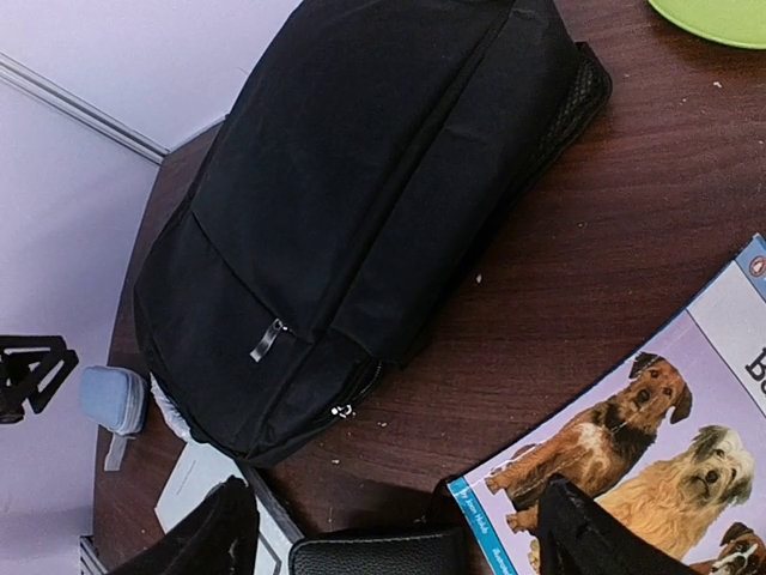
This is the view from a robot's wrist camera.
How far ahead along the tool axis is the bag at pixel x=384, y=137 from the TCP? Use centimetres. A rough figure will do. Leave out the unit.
18
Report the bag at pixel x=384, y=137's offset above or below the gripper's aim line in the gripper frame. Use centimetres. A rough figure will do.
up 8
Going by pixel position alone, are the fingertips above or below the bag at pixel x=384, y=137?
below
